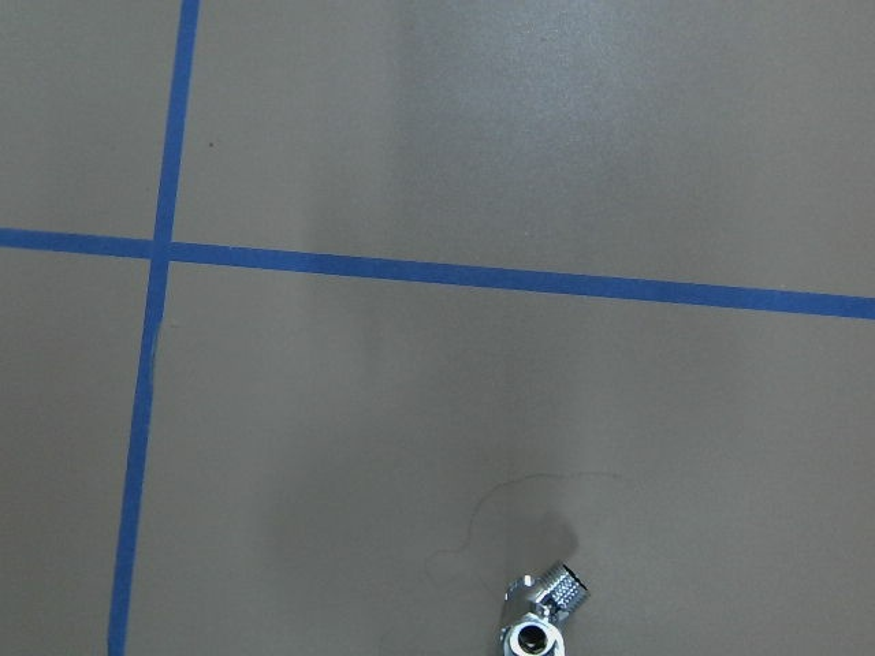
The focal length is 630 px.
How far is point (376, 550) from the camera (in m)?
0.31
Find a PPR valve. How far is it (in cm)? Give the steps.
Pixel: (542, 602)
Endpoints: (503, 609), (574, 609)
Span in pixels = 574 − 503 = 71 px
Actual span ≈ 3.1 cm
Depth = focal length × actual span / span in pixels = 630 × 3.1 / 71 = 27.5 cm
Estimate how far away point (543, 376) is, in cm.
30.7
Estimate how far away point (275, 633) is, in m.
0.32
